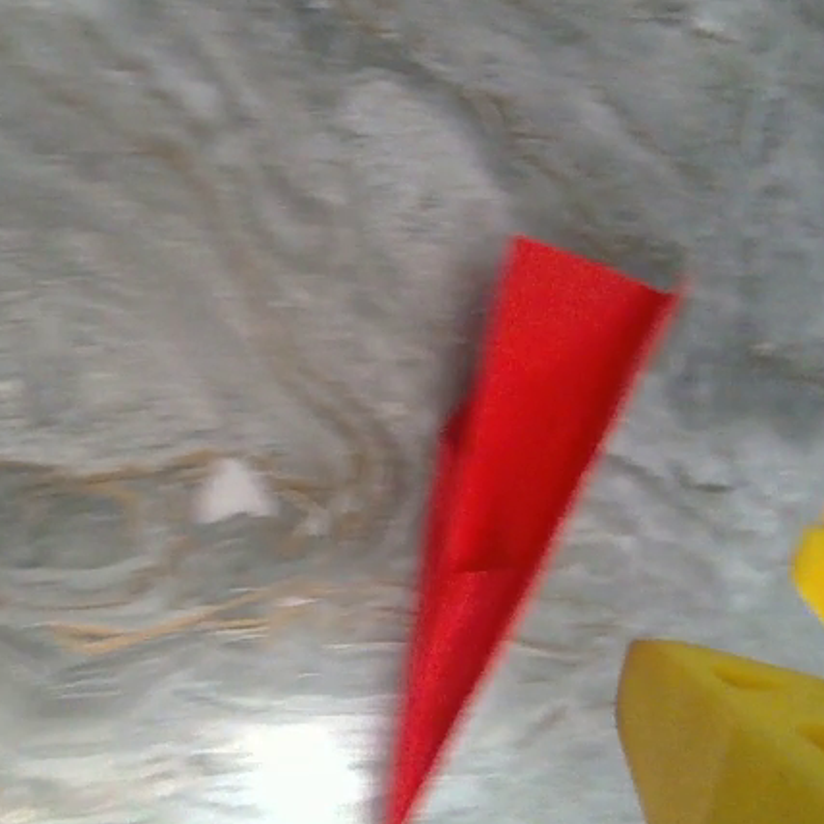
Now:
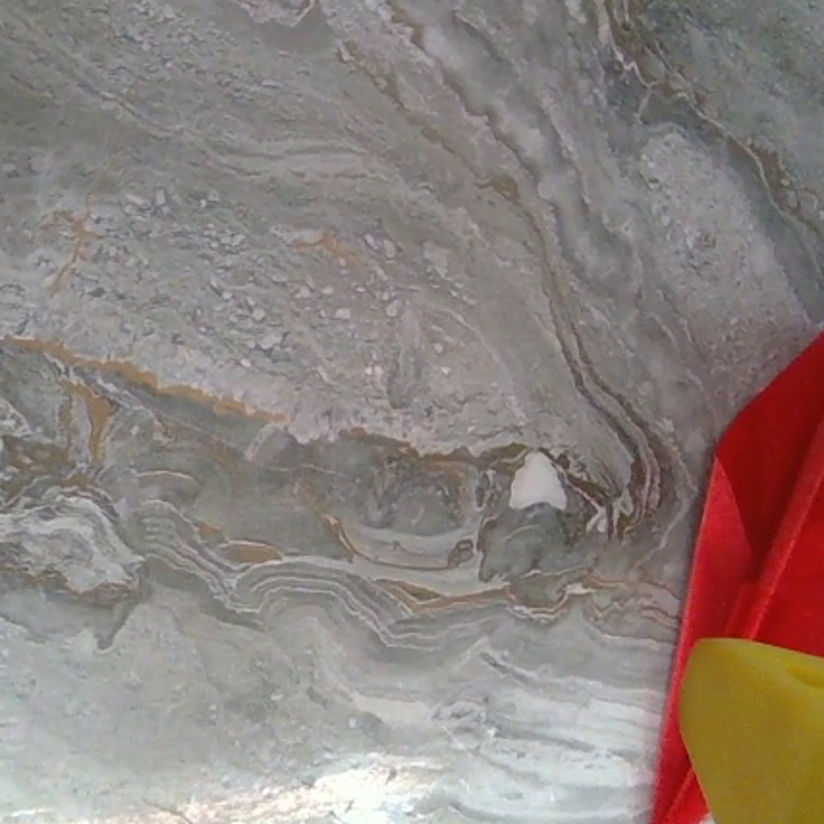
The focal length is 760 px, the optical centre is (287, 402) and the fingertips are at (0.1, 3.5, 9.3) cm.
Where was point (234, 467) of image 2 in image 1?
out of view
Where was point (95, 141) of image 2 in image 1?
out of view
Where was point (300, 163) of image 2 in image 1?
out of view
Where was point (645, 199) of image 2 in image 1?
[349, 157]
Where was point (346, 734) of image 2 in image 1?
[10, 806]
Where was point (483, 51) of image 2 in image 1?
out of view
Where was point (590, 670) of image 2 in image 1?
[316, 686]
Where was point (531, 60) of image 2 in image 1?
[191, 1]
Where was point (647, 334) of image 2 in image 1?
[361, 310]
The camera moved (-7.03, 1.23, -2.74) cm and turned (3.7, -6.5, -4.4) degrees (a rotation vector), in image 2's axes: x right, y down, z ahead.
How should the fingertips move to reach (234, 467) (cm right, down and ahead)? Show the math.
In image 1: out of view, so can't triangulate
Estimated depth ~ 19.6 cm
Right of the camera = (x - centre x) * depth / focal length = (234 - 287) * 19.6 / 760 = -1.4 cm
Down from the camera = (y - centre y) * depth / focal length = (467 - 402) * 19.6 / 760 = 1.7 cm
Offset = (right, down, depth) - fingertips = (-1.4, 1.7, 19.6) - (0.1, 3.5, 9.3) = (-1.5, -1.8, 10.3) cm
Between the fingers? no
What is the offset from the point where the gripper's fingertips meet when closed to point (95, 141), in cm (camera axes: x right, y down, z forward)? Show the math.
In image 1: out of view, so can't triangulate
Estimated depth ~ 18.4 cm
Right of the camera = (x - centre x) * depth / focal length = (95 - 287) * 18.4 / 760 = -4.6 cm
Down from the camera = (y - centre y) * depth / focal length = (141 - 402) * 18.4 / 760 = -6.3 cm
Offset = (right, down, depth) - fingertips = (-4.6, -6.3, 18.4) - (0.1, 3.5, 9.3) = (-4.7, -9.8, 9.1) cm
Between the fingers? no
